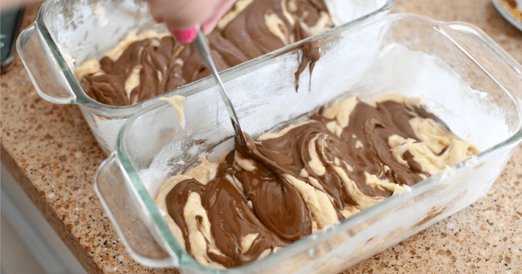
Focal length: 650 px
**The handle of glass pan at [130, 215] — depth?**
41.6 cm

